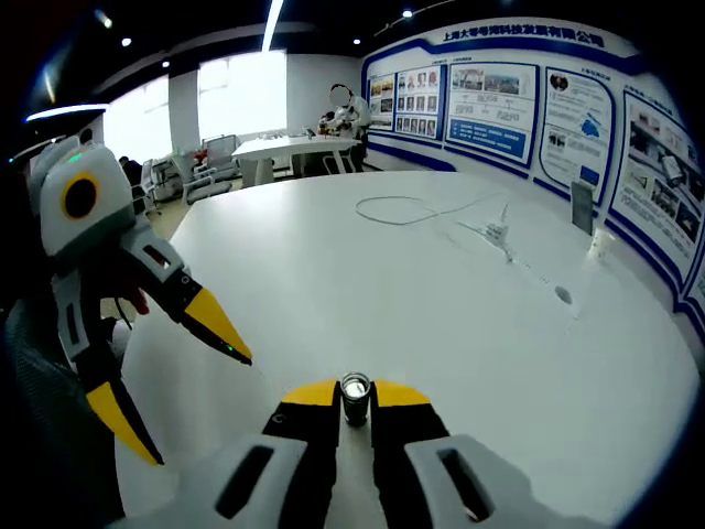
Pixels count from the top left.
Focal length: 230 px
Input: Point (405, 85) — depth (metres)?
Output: I'd estimate 2.577 metres.
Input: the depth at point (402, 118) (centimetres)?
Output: Its depth is about 296.4 centimetres.
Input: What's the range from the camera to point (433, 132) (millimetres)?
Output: Point (433, 132) sits about 2516 millimetres away.
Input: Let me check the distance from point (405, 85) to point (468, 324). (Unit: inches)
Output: It's about 146.8 inches.
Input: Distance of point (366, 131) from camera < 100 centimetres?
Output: No
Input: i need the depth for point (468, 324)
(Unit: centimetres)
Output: Approximately 22.4 centimetres.
